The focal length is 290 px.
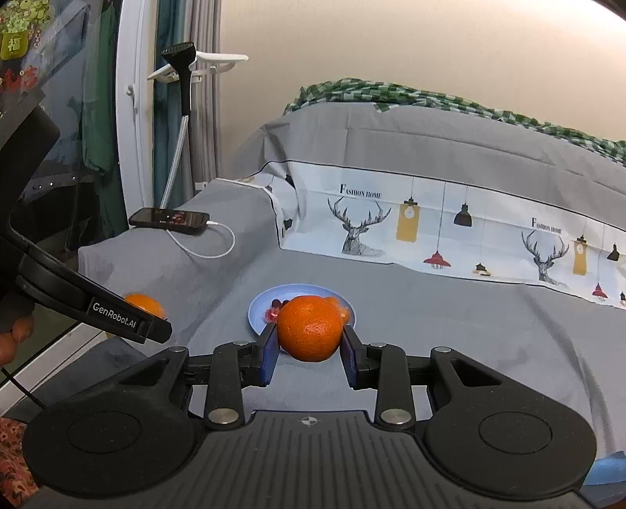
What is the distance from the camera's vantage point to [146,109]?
0.960 m

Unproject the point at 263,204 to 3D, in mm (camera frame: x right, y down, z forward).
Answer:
(-124, -149, 741)

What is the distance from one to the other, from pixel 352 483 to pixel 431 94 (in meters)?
1.061

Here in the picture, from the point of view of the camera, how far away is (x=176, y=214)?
553mm

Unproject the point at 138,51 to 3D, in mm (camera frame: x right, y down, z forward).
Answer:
(-722, -881, 818)

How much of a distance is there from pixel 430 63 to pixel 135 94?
46.38 inches

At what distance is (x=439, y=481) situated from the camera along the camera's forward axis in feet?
0.120

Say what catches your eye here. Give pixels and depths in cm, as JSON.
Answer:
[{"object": "plate", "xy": [256, 309], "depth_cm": 56.0}, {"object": "garment steamer", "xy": [182, 118], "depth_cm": 84.4}]

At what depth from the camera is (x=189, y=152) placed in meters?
1.023

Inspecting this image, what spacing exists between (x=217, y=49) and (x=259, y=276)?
1.045 m

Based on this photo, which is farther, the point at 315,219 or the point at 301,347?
the point at 315,219

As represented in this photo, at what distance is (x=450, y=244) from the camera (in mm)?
803

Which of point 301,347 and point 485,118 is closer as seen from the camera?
point 301,347

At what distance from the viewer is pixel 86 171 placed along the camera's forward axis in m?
1.268

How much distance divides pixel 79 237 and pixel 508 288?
2.041 metres

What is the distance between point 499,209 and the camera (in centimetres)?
74.1

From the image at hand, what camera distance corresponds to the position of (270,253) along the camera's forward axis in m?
0.786

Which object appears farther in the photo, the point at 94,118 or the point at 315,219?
the point at 94,118
